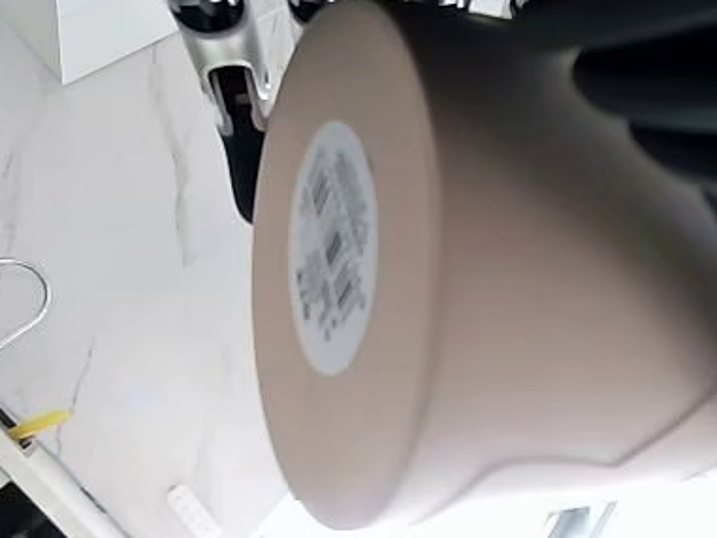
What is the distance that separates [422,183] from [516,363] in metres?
0.027

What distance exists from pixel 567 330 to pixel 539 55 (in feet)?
0.122

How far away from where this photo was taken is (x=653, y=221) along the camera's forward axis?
77 mm

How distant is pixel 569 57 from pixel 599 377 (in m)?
0.043

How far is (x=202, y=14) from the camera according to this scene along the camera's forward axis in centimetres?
10.9

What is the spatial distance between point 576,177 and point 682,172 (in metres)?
0.013

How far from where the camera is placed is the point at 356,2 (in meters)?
0.087

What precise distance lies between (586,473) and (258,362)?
63 mm

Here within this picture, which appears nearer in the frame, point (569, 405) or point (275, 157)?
point (569, 405)

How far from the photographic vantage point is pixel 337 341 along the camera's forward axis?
3.52 inches

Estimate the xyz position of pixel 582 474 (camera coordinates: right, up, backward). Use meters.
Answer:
(0.031, -0.029, -0.080)

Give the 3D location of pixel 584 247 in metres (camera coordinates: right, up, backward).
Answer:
(0.030, 0.003, -0.076)

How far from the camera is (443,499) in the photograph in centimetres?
7.2

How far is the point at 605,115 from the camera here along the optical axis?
0.075 metres

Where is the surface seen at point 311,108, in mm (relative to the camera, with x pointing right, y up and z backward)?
(-8, 26, -96)

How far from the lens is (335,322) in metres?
0.090

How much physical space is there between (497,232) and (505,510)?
0.131 ft

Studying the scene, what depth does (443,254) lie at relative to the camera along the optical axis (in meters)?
0.072

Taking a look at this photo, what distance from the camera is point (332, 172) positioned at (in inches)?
3.54

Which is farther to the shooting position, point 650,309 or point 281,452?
point 281,452
